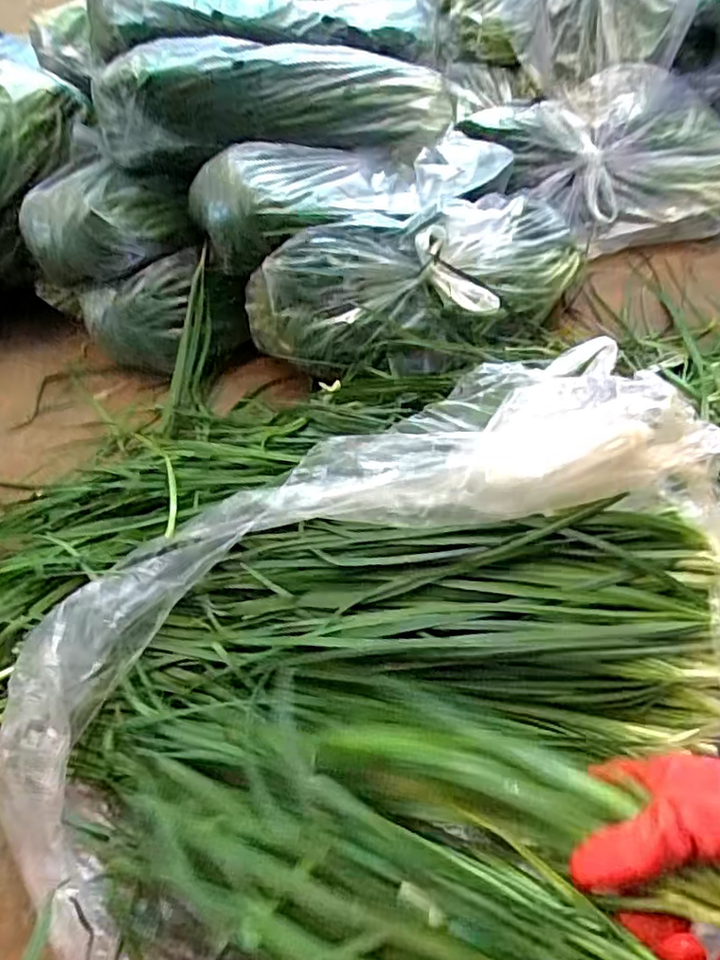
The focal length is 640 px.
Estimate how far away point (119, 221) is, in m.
0.754
